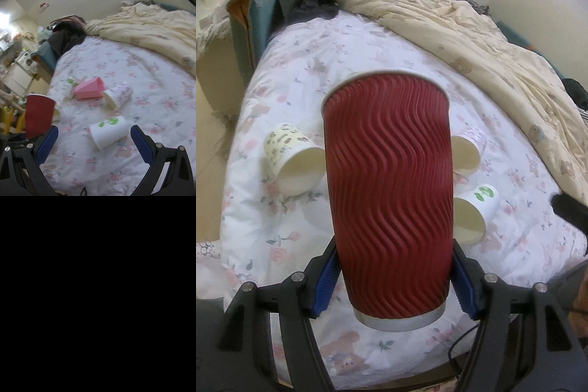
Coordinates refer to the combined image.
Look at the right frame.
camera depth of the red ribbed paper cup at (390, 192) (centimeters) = 7.7
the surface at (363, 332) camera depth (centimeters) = 17.0
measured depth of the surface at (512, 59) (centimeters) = 54.8
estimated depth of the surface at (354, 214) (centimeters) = 8.1
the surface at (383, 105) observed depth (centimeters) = 7.5
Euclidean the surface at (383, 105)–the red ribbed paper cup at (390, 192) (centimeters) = 3.9
